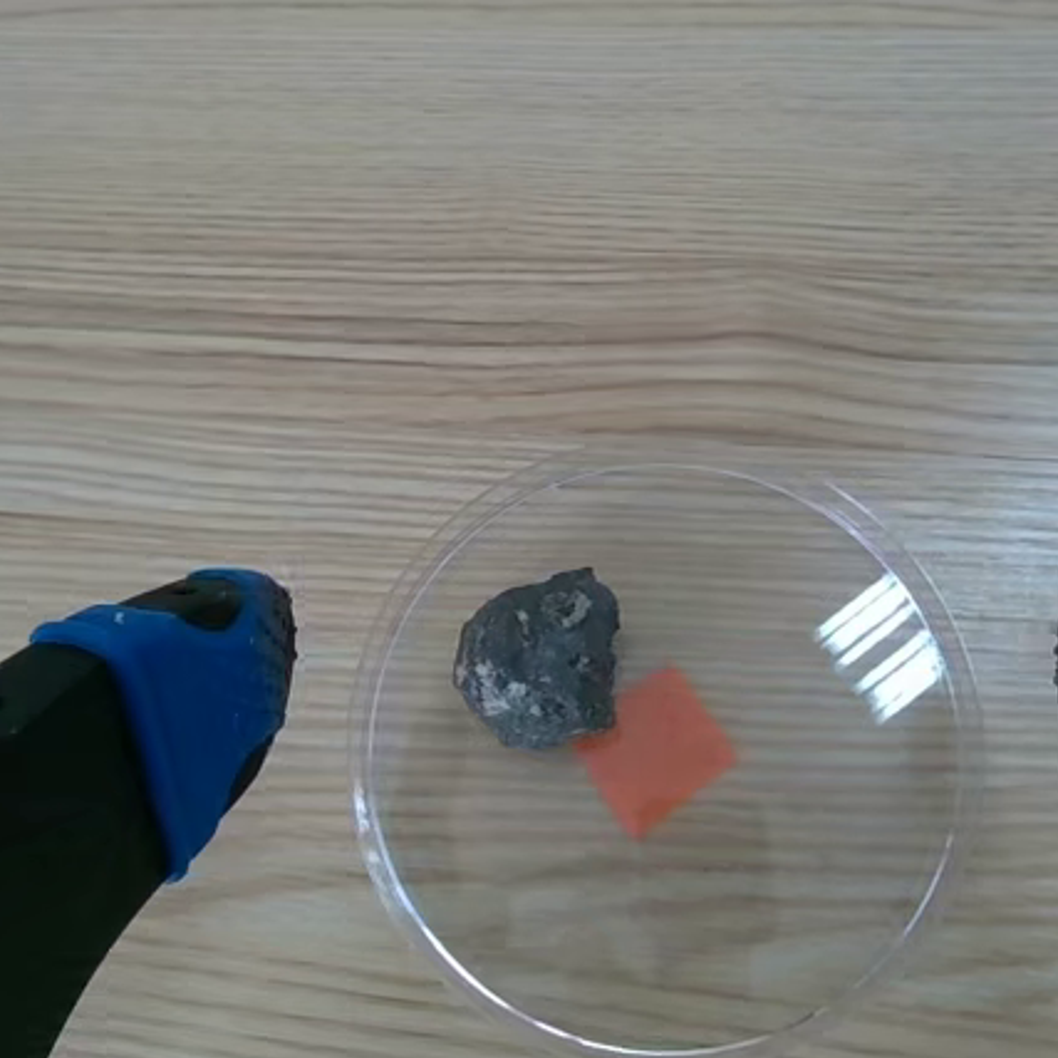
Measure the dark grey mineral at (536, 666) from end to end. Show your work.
True size ~ 2.6 cm
Edges: (459, 691), (611, 643)
Size in pixels = sqrt((611 - 459)**2 + (691 - 643)**2) = 159 px
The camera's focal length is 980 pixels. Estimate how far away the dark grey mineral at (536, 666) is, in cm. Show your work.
Distance from the camera = focal length * true size / size in pixels = 980 * 2.6 / 159 = 16.0 cm
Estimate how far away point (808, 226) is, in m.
0.180
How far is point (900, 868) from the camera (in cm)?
14.8
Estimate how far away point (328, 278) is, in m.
0.186
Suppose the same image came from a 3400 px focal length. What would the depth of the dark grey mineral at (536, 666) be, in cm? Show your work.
Distance from the camera = focal length * true size / size in pixels = 3400 * 2.6 / 159 = 55.6 cm
